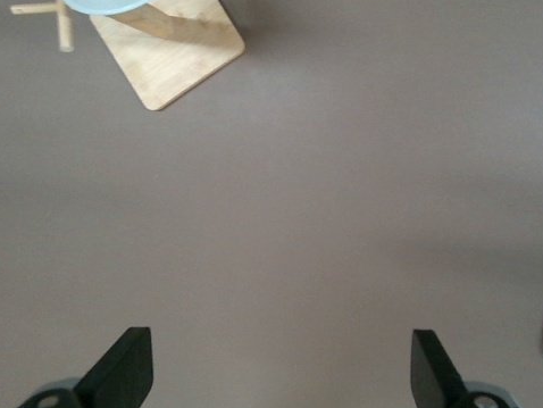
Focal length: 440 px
From the lens, the spot at pixel (x=152, y=99) is about 61.0 cm away.
From the lens, the spot at pixel (x=140, y=44) is about 60.0 cm away.
From the lens, the spot at pixel (x=97, y=97) is about 63.5 cm away.
From the lens, the spot at pixel (x=8, y=238) is about 70.1 cm away.
From the lens, the spot at pixel (x=1, y=284) is about 71.8 cm away.
From the lens, the spot at pixel (x=264, y=221) is about 61.9 cm away.
The spot at pixel (x=509, y=191) lies at roughly 54.7 cm from the camera.
